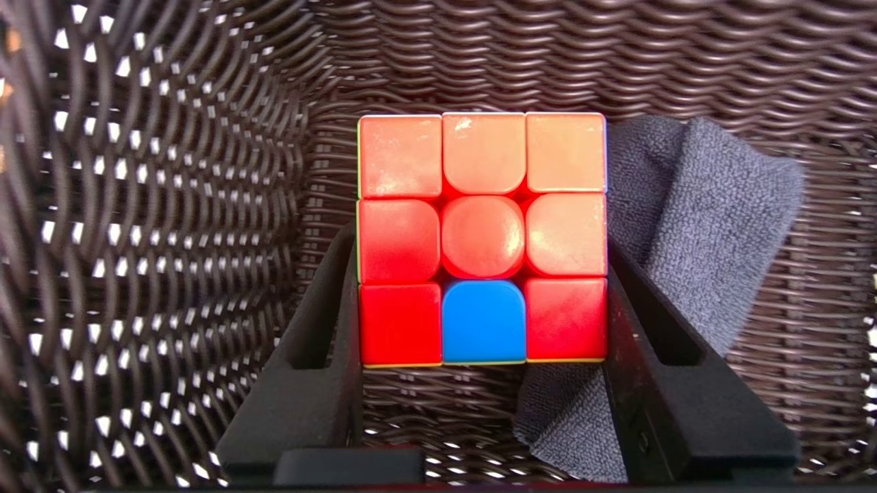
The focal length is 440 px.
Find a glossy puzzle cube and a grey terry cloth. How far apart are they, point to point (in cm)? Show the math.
Glossy puzzle cube: at (482, 236), depth ≈ 10.5 cm
Grey terry cloth: at (691, 225), depth ≈ 13.5 cm
Difference across the image ≈ 6.8 cm
Depth difference = 13.5 - 10.5 = 3.0 cm
Total distance = √(difference across the image² + depth difference²) = √(6.8² + 3.0²) = 7.4 cm
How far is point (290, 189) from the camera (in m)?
0.17
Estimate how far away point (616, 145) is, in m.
0.16
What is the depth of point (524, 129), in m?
0.10
